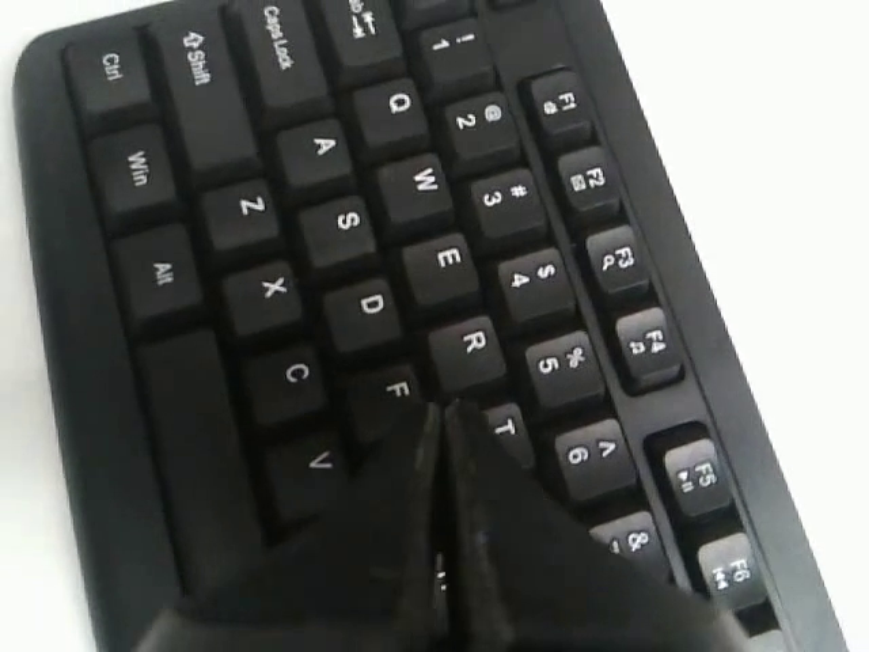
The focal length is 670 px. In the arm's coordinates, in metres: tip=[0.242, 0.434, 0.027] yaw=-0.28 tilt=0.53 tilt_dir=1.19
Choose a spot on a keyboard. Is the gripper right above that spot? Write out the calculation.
Keyboard: pixel (315, 216)
Where the gripper would land: (433, 477)
Gap right in the picture ≈ -0.026 m
Gap up in the picture ≈ 0.055 m
Picture right, in the arm's axes = (cos(yaw), sin(yaw)) = (cos(-0.28), sin(-0.28)) = (0.961, -0.276)
Picture up, in the arm's axes = (-sin(yaw), cos(yaw)) = (0.276, 0.961)
Move = gap right * picture right + gap up * picture up = -0.026 * (0.961, -0.276) + 0.055 * (0.276, 0.961) = (-0.010, 0.060) m
Target = tip + move = (0.242, 0.434) + (-0.010, 0.060) = (0.232, 0.494) m
Length of the move = sqrt((-0.010)^2 + 0.060^2) = 0.061 m
Lined up (within 0.02 m)? 0.061 >= 0.02, so no
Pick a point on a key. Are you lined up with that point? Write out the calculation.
Key: pixel (197, 444)
Where the gripper would land: (433, 477)
Gap right in the picture ≈ -0.048 m
Gap up in the picture ≈ 0.006 m
Picture right, in the arm's axes = (cos(yaw), sin(yaw)) = (cos(-0.28), sin(-0.28)) = (0.961, -0.276)
Picture up, in the arm's axes = (-sin(yaw), cos(yaw)) = (0.276, 0.961)
Move = gap right * picture right + gap up * picture up = -0.048 * (0.961, -0.276) + 0.006 * (0.276, 0.961) = (-0.044, 0.019) m
Target = tip + move = (0.242, 0.434) + (-0.044, 0.019) = (0.198, 0.453) m
Length of the move = sqrt((-0.044)^2 + 0.019^2) = 0.048 m
Lined up (within 0.02 m)? 0.048 >= 0.02, so no
